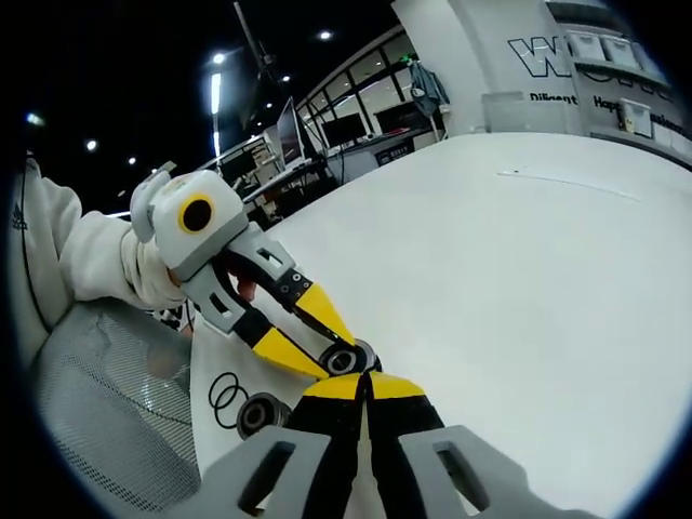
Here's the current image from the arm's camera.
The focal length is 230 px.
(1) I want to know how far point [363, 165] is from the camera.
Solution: approximately 206.2 centimetres
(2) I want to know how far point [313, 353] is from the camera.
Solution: approximately 17.7 centimetres
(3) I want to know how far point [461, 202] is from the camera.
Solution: approximately 29.8 centimetres
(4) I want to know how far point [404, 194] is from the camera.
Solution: approximately 41.3 centimetres
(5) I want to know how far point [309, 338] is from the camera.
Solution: approximately 19.2 centimetres
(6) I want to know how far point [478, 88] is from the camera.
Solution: approximately 147.7 centimetres
